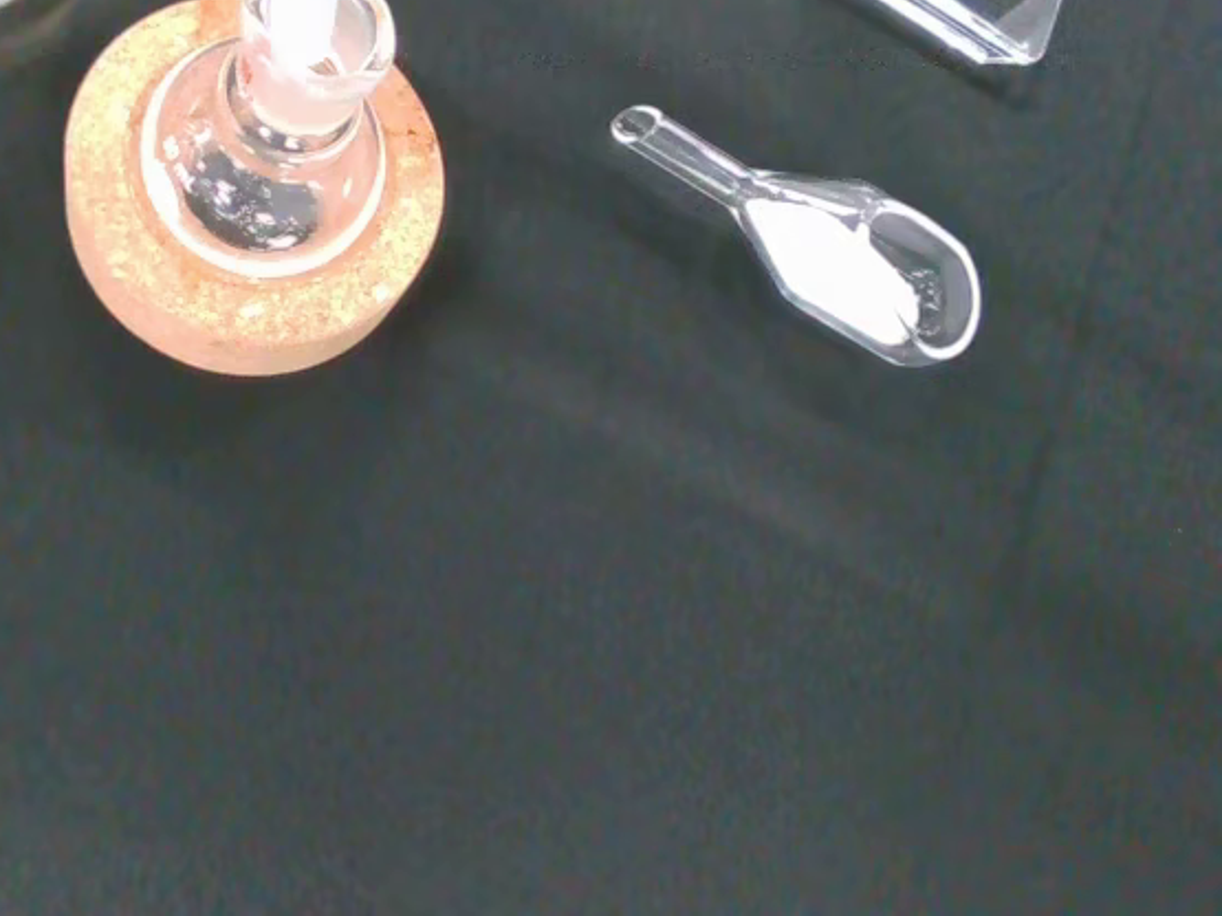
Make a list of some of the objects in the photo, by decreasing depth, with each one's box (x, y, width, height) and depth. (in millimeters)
- clear weighing scoop: [612, 106, 370, 262], 349 mm
- white powder: [744, 198, 176, 148], 348 mm

